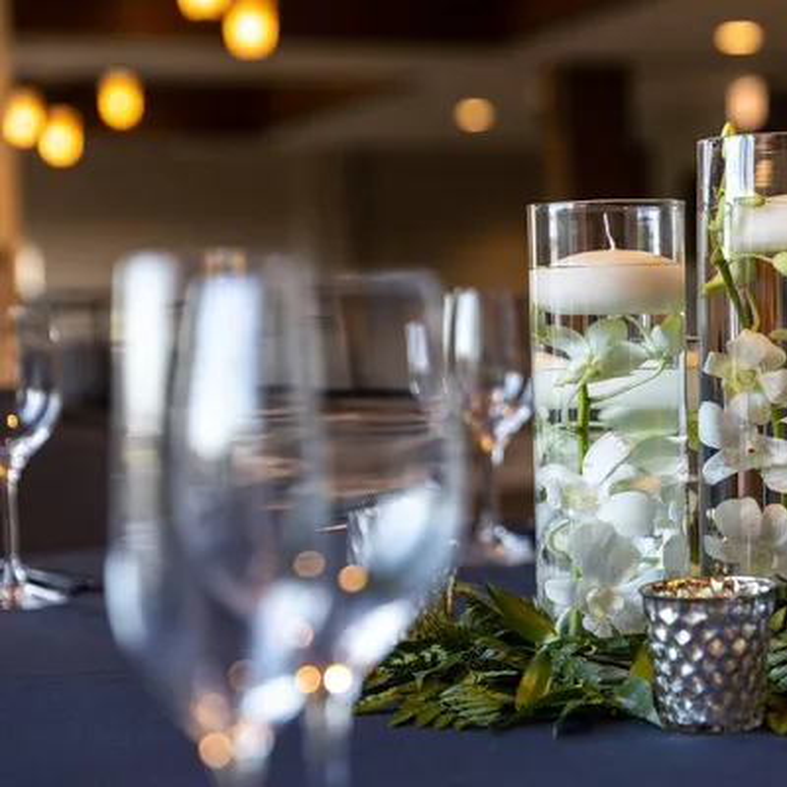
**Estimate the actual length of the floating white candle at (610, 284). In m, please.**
0.08

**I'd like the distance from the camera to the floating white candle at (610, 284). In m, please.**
1.53

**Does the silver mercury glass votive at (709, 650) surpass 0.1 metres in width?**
no

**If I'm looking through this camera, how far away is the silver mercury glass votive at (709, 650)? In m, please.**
1.39

